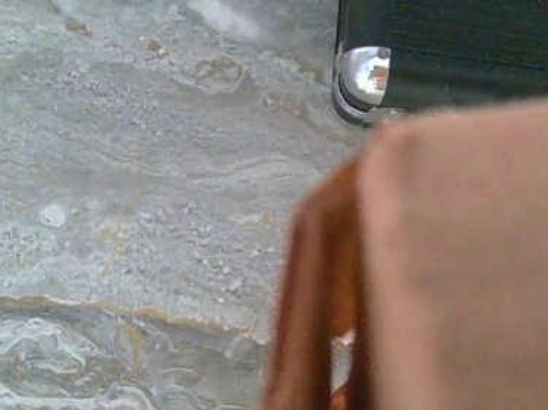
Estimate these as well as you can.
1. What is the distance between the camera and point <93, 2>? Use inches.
about 10.5 inches
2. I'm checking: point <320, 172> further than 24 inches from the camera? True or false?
false
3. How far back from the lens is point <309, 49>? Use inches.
about 10.5 inches
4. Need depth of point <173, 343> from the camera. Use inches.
about 9.9 inches
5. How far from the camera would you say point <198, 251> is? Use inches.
about 10.1 inches
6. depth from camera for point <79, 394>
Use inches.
about 9.8 inches
